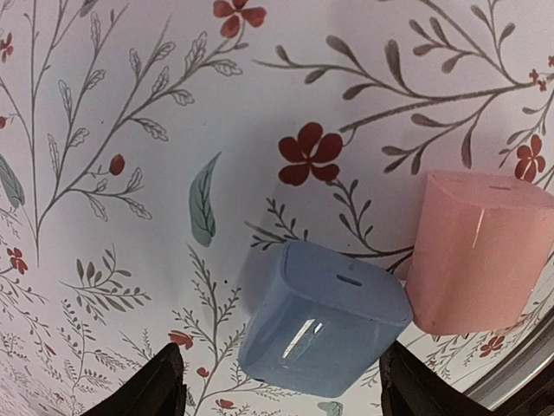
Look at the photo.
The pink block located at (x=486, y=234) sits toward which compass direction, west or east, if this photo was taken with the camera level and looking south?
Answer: West.
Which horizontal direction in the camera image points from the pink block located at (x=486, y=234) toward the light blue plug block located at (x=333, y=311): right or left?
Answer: Left.
